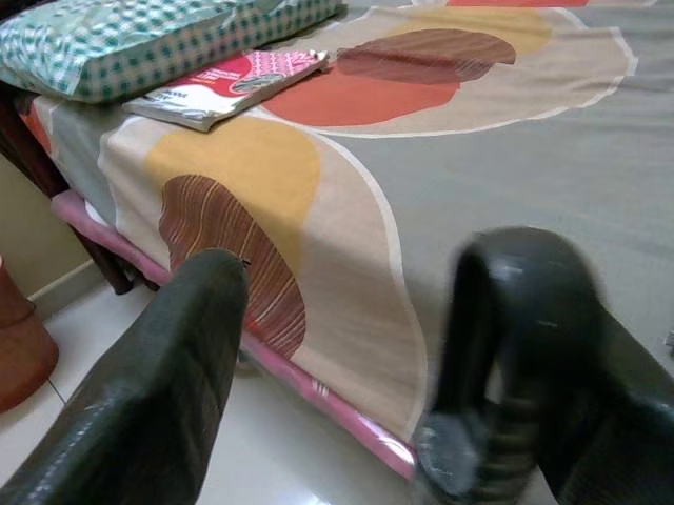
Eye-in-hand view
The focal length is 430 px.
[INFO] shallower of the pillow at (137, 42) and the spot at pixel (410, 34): the pillow at (137, 42)
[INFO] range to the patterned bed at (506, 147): 44.0 centimeters
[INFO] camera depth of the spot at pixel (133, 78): 64.3 centimeters
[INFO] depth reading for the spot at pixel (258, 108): 58.6 centimeters
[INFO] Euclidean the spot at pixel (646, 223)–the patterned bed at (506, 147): 15.5 centimeters
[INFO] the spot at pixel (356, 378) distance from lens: 43.2 centimeters
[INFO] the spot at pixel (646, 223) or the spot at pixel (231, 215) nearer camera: the spot at pixel (646, 223)
